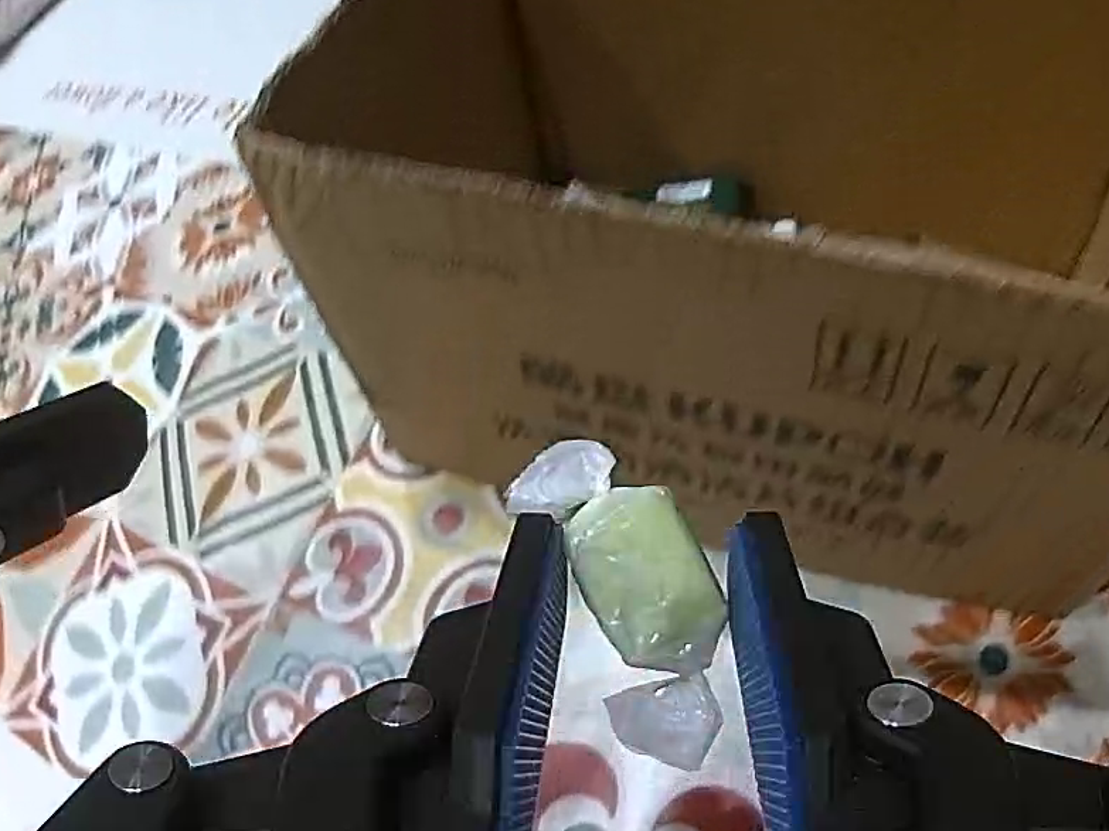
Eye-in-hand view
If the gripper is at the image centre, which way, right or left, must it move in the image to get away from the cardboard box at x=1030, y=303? left
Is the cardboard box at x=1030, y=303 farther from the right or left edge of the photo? left
